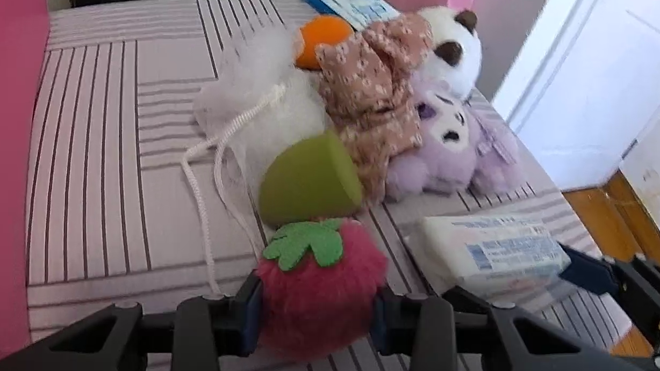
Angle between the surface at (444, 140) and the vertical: 79 deg
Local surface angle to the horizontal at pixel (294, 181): 62 deg
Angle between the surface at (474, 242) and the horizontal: 7 deg
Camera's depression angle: 48 deg
